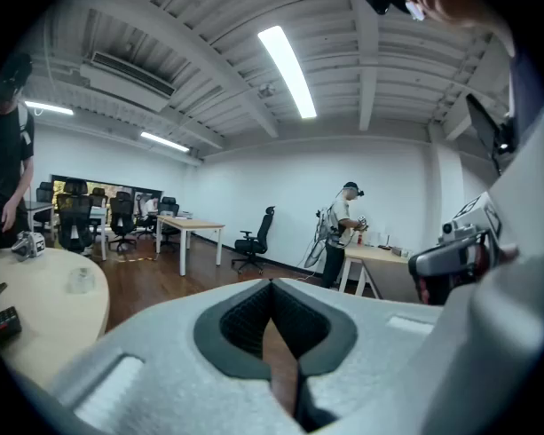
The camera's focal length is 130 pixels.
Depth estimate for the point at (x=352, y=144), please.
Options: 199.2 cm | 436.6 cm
199.2 cm
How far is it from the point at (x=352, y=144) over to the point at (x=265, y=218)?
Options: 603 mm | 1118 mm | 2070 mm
2070 mm
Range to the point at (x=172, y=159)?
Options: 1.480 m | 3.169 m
3.169 m
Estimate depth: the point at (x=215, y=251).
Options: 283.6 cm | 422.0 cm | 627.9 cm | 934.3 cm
283.6 cm
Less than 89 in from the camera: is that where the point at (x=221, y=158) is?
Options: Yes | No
No
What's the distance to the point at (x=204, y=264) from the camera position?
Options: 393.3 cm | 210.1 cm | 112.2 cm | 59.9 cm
210.1 cm
